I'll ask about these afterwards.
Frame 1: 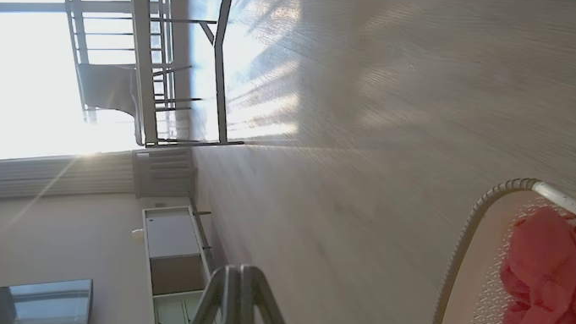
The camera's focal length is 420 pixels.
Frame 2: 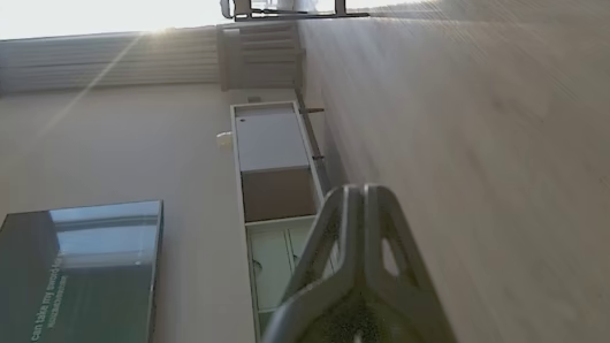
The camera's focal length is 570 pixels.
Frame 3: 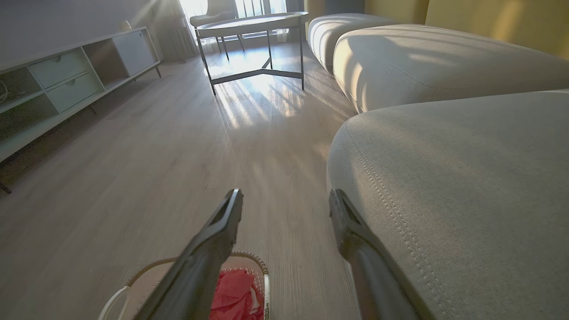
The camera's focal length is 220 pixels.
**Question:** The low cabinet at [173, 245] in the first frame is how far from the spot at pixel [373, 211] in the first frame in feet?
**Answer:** 6.1

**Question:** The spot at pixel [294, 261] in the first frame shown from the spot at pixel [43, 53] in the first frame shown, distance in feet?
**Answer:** 11.2

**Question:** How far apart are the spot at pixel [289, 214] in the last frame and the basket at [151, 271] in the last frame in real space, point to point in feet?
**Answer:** 1.3

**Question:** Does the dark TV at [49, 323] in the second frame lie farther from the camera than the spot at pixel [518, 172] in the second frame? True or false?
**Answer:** True.

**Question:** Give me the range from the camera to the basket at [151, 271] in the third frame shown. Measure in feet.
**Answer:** 1.5

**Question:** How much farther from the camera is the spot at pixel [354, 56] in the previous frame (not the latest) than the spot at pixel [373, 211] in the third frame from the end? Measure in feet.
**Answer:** 4.1

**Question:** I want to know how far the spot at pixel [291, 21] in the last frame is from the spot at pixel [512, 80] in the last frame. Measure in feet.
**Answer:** 4.1

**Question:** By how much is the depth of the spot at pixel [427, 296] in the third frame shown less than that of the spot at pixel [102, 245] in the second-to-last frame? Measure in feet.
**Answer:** 8.9

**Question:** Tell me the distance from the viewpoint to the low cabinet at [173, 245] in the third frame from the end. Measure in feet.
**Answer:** 8.2

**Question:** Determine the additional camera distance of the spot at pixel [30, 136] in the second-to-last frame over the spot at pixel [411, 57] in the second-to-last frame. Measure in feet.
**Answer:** 7.6

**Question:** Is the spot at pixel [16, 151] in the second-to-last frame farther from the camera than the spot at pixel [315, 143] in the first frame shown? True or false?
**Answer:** True.

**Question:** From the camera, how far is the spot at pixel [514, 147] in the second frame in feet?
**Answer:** 3.2

